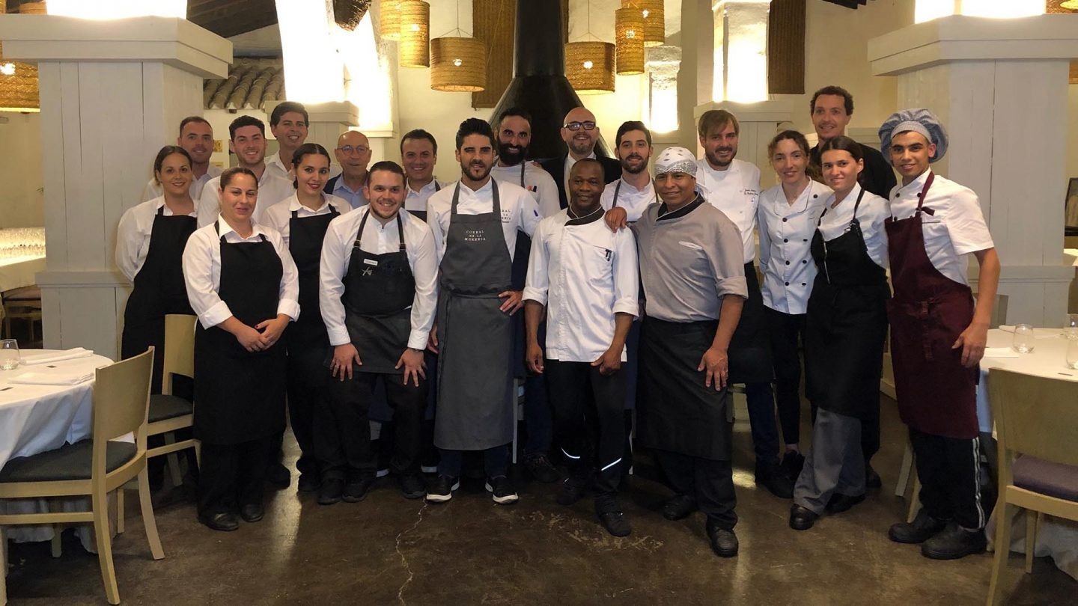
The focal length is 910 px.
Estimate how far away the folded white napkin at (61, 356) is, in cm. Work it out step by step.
Edge pixels: (21, 360), (93, 353)
True span ≈ 27.2 cm
Apparent span = sqrt((93 - 21)^2 + (360 - 353)^2) = 72 px
Depth = focal length * true span / apparent span = 910 * 27.2 / 72 = 343.8 cm
